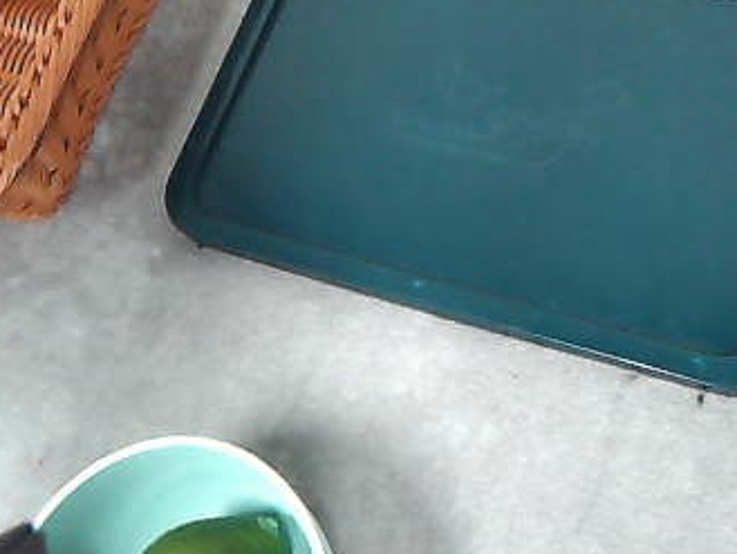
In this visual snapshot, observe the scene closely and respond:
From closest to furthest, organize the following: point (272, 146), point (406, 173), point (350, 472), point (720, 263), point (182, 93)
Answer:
1. point (720, 263)
2. point (350, 472)
3. point (406, 173)
4. point (272, 146)
5. point (182, 93)

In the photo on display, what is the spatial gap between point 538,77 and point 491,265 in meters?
0.083

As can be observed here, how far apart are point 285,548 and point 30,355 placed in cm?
16.7

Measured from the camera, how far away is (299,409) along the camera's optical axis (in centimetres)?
39.3

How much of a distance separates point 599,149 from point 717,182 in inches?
1.84

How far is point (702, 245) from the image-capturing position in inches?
13.96

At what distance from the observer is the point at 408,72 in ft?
1.411

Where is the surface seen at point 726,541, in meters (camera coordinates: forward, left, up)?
(0.319, -0.115, -0.085)

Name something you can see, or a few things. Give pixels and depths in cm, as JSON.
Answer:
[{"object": "bowl", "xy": [86, 519], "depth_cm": 35.1}, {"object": "flat dark-green tray", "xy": [547, 133], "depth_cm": 39.5}]

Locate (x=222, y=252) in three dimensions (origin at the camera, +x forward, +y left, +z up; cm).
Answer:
(43.4, 6.2, 1.0)

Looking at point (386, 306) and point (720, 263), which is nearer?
point (720, 263)

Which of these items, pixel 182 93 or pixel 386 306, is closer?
pixel 386 306

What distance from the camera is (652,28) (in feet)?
1.298

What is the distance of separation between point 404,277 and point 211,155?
0.375ft

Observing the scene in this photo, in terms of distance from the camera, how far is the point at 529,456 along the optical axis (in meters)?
0.353

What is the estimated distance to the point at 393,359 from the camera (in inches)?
15.20

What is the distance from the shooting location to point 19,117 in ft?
1.362

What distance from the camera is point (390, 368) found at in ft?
1.263
